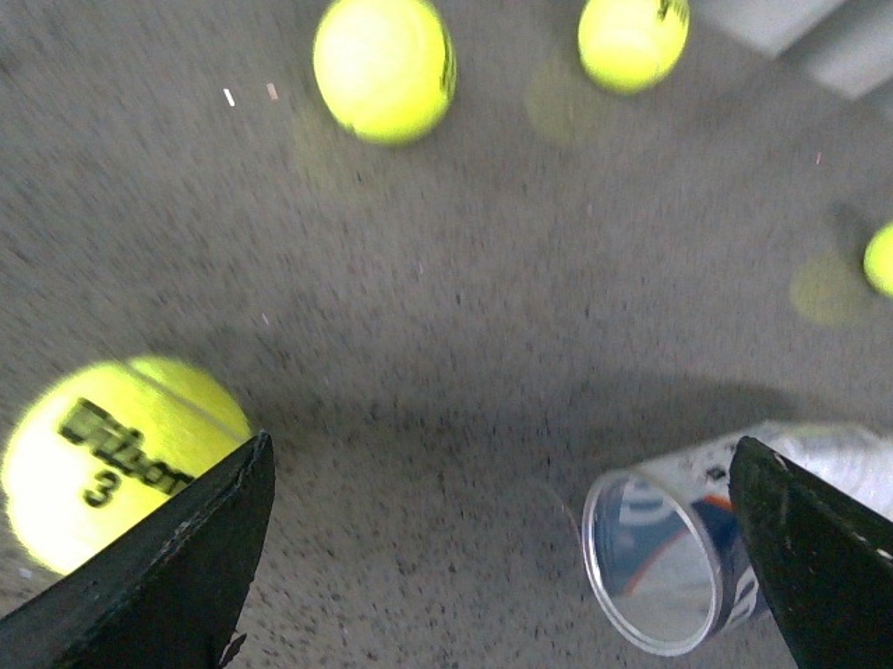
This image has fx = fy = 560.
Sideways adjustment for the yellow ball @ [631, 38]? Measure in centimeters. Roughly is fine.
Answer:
Right: 11 centimetres.
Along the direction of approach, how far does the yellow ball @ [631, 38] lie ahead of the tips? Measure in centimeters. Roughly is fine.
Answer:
About 31 centimetres.
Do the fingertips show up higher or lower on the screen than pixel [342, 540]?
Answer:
Higher.
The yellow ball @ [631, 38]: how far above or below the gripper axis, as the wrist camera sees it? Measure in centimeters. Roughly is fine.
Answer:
Up: 6 centimetres.
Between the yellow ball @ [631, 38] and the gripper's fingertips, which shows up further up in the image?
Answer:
The yellow ball @ [631, 38].
